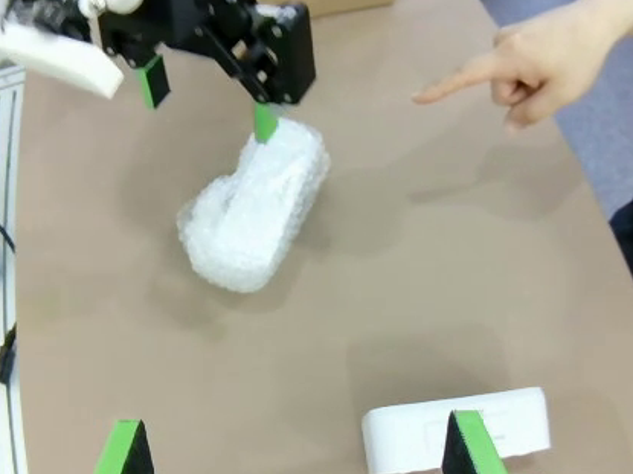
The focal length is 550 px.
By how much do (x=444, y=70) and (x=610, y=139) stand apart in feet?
4.942

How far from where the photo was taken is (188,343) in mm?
463

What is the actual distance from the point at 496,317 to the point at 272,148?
247mm

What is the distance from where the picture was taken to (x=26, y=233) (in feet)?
1.669

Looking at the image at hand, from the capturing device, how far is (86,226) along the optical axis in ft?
1.688

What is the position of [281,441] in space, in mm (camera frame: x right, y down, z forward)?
(-27, 164, 426)

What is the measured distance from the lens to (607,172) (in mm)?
1738

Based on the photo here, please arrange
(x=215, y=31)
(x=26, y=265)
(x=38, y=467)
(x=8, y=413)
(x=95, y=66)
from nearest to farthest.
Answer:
1. (x=95, y=66)
2. (x=215, y=31)
3. (x=38, y=467)
4. (x=26, y=265)
5. (x=8, y=413)

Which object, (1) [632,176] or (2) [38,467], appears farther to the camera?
(1) [632,176]

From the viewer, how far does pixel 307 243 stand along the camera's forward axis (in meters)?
0.512

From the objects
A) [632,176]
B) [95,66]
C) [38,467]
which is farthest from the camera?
[632,176]

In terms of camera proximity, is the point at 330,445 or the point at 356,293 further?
the point at 356,293

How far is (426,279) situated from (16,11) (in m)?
0.391

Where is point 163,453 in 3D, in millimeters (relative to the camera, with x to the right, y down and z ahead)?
(-123, 175, 417)

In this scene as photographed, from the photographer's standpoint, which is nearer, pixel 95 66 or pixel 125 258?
pixel 95 66

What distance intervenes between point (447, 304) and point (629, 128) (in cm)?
178.4

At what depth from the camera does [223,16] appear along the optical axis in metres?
0.289

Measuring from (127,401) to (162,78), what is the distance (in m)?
0.263

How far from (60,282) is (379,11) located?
496 mm

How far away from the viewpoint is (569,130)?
5.934ft

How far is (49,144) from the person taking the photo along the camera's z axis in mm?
562

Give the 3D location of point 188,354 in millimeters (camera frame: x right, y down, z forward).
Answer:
(-109, 99, 458)

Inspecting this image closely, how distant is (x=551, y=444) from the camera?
1.403 ft
